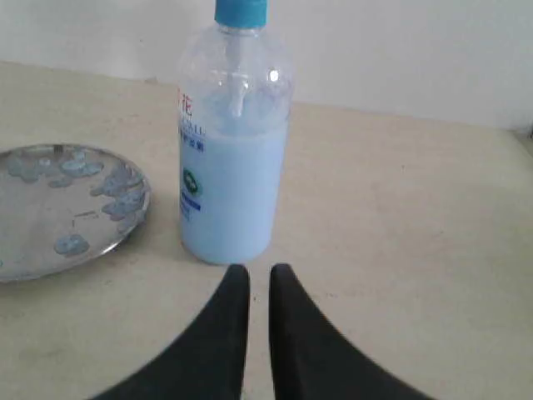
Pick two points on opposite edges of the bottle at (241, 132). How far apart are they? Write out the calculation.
Real size ≈ 7.6 cm
Endpoints: (179, 132), (286, 132)
Apparent size = 286 − 179 = 107 px
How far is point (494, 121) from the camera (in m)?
0.637
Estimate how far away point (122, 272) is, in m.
0.342
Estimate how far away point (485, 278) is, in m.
0.377
